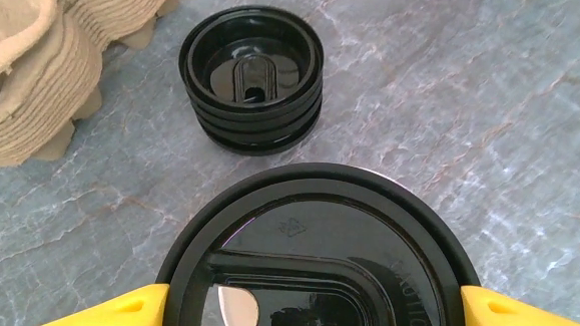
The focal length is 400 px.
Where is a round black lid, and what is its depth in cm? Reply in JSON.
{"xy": [353, 271], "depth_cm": 9.6}
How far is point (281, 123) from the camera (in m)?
0.239
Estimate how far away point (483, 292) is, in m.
0.088
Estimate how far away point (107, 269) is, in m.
0.257
